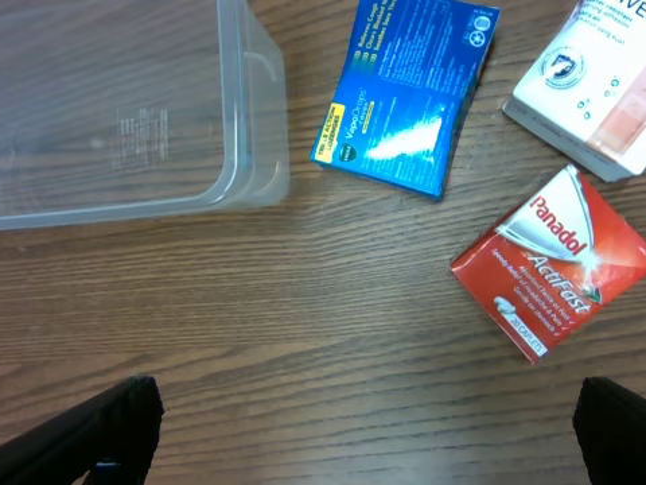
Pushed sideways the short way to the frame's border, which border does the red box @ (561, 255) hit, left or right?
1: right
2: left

1

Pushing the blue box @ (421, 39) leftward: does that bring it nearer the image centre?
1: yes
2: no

1

